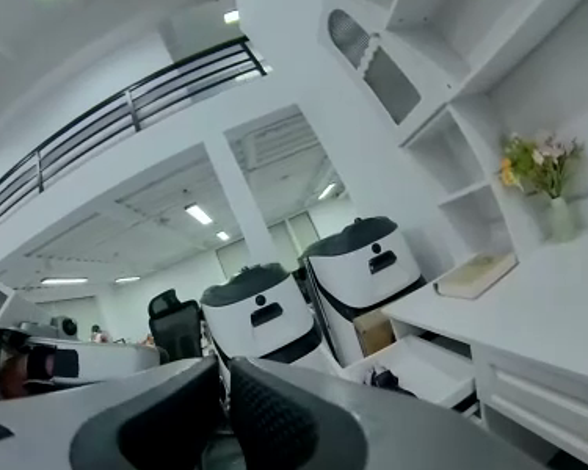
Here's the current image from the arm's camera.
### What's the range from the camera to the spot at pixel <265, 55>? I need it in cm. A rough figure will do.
Estimated at 230 cm.

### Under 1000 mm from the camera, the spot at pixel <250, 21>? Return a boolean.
false

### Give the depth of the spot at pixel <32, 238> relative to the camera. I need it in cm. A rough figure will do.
It's about 169 cm away.

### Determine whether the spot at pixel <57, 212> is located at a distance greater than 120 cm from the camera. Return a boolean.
true

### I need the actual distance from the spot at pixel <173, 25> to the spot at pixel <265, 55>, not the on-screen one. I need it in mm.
About 2279 mm apart.

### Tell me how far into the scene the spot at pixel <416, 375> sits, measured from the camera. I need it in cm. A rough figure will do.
Roughly 71 cm from the viewpoint.

